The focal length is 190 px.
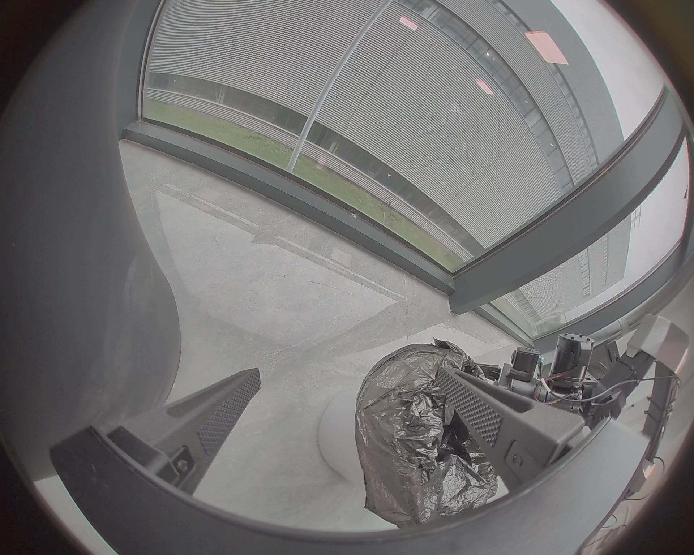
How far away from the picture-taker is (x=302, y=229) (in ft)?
1.632

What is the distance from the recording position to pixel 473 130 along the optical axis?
32.6cm

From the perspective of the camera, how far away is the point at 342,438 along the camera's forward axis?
0.922 feet

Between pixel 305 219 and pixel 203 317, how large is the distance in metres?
0.365

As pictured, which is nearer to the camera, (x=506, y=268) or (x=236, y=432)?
(x=236, y=432)

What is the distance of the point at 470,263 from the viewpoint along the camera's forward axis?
0.680m

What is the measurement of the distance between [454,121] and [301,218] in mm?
475

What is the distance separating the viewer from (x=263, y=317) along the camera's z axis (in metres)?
0.341

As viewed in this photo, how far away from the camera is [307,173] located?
0.496 meters

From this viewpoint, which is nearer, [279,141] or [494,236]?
[279,141]

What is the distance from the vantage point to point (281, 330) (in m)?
0.349

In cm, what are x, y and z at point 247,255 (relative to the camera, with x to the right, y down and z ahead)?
(-22.0, -5.1, 38.0)

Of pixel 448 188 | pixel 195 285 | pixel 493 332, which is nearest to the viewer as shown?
pixel 195 285

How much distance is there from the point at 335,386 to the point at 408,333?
27.4 cm

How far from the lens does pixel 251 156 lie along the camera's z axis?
45.3cm

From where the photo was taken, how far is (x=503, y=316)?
94.4cm

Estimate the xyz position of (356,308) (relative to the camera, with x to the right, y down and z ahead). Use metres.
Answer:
(0.023, 0.074, 0.469)

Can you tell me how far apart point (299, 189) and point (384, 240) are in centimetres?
30.9

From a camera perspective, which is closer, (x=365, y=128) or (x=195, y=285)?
(x=195, y=285)

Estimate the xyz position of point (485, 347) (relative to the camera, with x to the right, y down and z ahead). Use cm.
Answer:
(65.9, 33.1, 74.3)

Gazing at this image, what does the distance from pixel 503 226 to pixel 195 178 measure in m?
0.970

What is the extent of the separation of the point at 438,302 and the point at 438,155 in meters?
0.512

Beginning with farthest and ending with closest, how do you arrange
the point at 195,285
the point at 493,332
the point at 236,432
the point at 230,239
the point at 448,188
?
1. the point at 493,332
2. the point at 448,188
3. the point at 230,239
4. the point at 195,285
5. the point at 236,432
